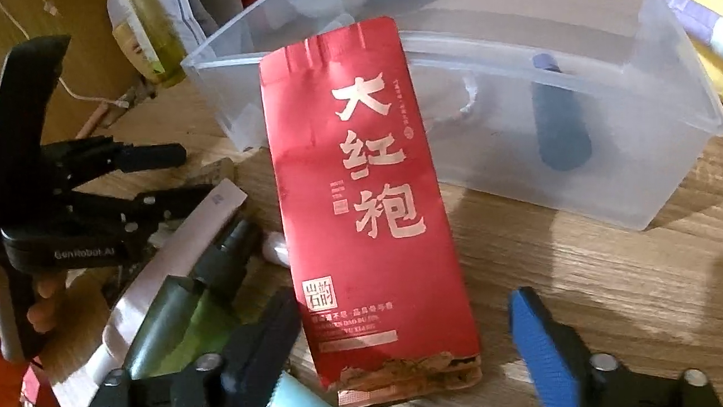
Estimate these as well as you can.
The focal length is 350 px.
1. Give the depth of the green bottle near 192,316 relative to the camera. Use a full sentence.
Seen from the camera, the green bottle near 192,316 lies at a depth of 11.3 cm.
